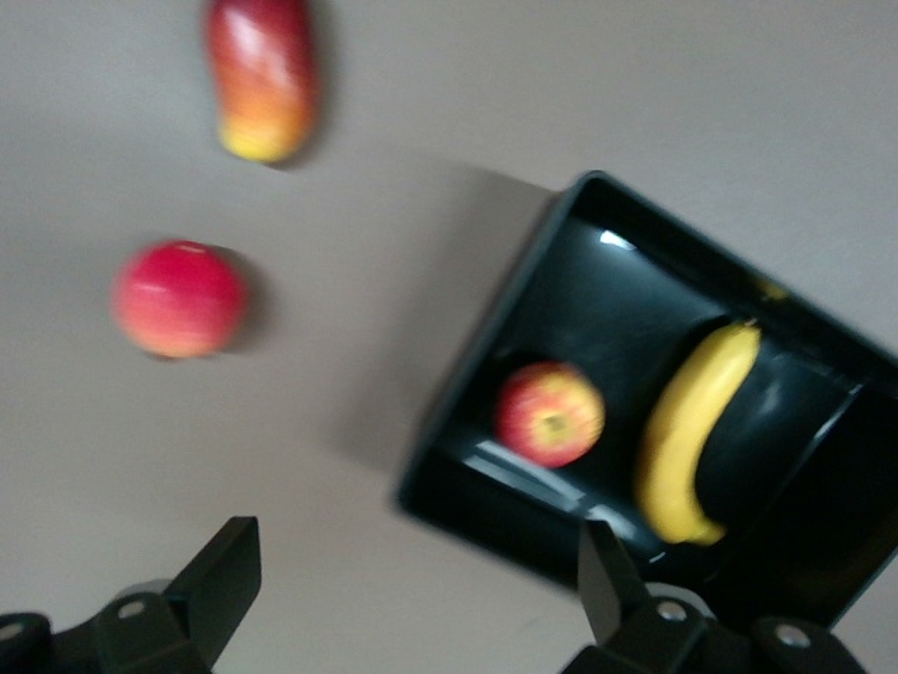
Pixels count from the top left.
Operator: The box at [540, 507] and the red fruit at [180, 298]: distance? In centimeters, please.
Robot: 32.5
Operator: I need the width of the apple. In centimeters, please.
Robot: 7.3
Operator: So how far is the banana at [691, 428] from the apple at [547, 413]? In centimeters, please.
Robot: 11.7
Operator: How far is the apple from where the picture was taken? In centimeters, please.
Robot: 36.9
